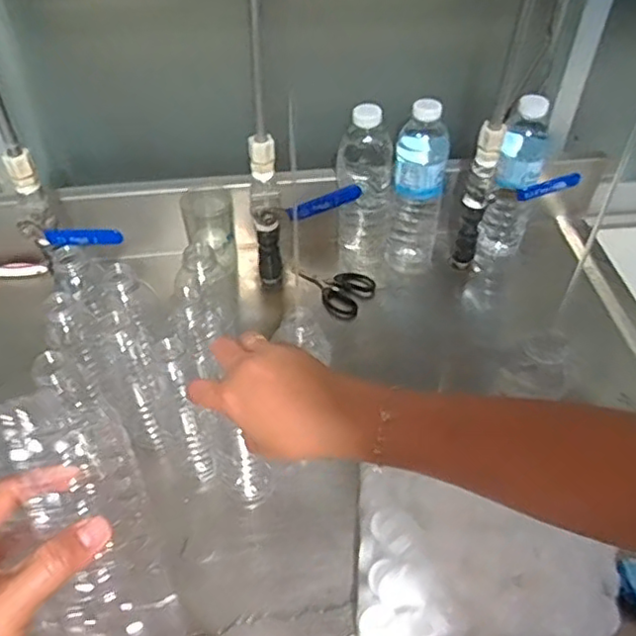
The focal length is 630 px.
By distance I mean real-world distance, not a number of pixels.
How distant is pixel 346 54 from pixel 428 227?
0.354 m

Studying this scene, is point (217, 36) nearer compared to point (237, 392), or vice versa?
point (237, 392)

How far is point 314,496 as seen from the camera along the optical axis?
618mm

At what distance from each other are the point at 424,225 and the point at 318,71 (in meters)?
0.343

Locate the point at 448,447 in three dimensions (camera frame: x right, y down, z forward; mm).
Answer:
(80, 80, 386)

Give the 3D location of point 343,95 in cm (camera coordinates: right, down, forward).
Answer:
(4.0, -35.4, 101.2)

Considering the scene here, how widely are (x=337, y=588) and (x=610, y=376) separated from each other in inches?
15.05

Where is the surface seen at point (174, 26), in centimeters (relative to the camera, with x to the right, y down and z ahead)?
(-20.4, -41.3, 89.9)

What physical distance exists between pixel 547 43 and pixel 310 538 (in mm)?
625

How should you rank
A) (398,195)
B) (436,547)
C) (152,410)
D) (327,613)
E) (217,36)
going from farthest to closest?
1. (217,36)
2. (398,195)
3. (152,410)
4. (327,613)
5. (436,547)

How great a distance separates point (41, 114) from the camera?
2.612 feet

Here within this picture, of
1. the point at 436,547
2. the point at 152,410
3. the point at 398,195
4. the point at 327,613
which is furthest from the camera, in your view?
the point at 398,195

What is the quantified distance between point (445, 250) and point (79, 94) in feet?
1.772

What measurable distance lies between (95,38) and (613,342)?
2.612 ft

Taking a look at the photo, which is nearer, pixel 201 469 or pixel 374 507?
pixel 374 507

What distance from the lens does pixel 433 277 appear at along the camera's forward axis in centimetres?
81.6

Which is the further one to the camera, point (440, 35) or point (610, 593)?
point (440, 35)

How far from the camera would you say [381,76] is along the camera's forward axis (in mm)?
1011

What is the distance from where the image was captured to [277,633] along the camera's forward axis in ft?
1.763

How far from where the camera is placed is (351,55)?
0.986m

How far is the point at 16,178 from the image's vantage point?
2.101ft

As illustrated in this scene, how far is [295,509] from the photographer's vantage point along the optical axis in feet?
1.983

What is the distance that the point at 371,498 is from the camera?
1.808 ft
